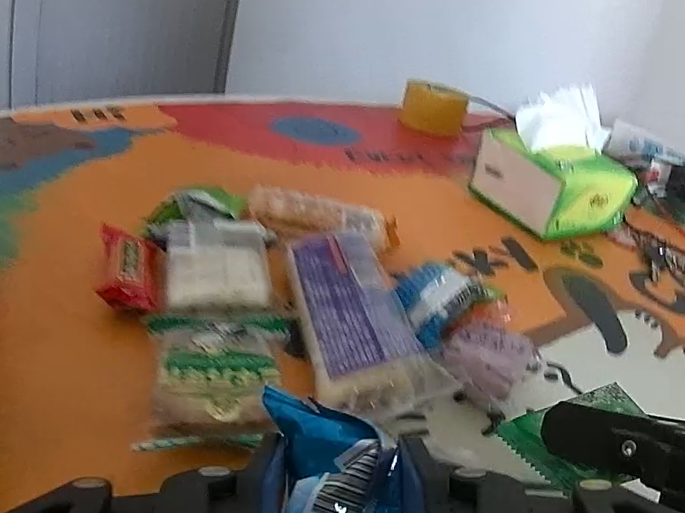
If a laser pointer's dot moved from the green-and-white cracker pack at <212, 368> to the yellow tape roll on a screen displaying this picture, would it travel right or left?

right

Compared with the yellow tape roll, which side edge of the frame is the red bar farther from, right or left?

right

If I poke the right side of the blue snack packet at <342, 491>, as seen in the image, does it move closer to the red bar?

yes

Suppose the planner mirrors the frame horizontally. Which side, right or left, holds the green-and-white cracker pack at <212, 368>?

right

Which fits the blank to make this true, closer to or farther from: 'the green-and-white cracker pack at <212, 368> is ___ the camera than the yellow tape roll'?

closer to

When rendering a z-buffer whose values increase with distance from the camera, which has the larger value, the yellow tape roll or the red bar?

the yellow tape roll

